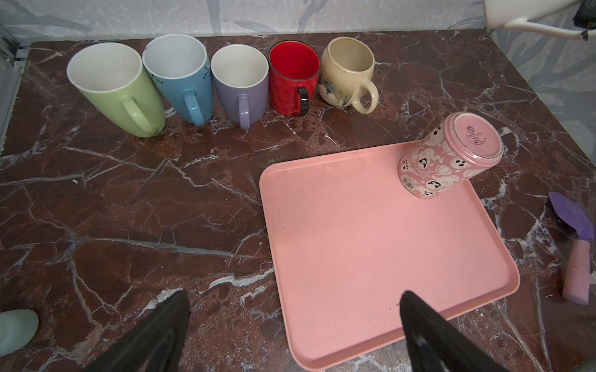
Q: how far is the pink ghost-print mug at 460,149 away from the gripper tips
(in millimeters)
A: roughly 294 mm
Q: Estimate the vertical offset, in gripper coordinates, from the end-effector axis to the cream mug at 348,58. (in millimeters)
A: 110 mm up
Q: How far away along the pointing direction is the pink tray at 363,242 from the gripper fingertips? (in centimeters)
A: roughly 19.2 cm
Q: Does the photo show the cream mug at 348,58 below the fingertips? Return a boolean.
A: false
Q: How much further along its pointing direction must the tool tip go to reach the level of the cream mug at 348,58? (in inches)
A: roughly 15.7 in
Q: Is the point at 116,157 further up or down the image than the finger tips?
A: up
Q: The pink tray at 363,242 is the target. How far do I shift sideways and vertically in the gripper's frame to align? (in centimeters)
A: 10.4 cm to the right, then 13.5 cm down
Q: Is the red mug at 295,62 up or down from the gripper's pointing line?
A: up
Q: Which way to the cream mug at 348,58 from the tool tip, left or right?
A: right
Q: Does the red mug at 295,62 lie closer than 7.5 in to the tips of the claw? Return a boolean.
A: false
